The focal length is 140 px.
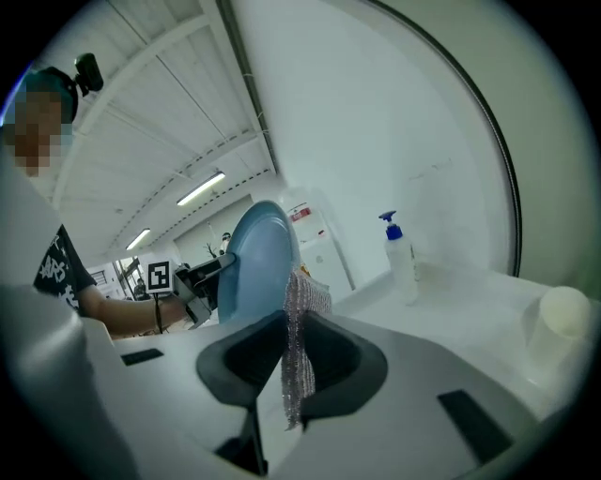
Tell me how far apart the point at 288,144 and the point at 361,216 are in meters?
1.08

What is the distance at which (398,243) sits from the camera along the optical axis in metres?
0.24

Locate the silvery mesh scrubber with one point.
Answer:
(304, 305)

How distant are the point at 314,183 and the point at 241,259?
921 millimetres

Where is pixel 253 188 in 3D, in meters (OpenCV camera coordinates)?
(-1.317, -1.540, 4.007)

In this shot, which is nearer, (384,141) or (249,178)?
(384,141)

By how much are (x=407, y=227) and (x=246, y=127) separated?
9.070 feet

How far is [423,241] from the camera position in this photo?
274 millimetres

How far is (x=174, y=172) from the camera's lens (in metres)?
1.97

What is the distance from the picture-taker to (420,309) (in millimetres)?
216

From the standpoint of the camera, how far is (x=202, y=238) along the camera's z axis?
4.15m

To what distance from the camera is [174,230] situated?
4.05 metres

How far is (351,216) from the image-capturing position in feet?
2.15

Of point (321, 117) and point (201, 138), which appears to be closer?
point (321, 117)

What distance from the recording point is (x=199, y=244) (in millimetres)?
4163

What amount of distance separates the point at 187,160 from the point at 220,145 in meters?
0.65

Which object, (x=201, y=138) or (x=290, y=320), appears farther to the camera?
(x=201, y=138)

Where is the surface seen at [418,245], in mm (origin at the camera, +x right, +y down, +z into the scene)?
(310, 13, 298)
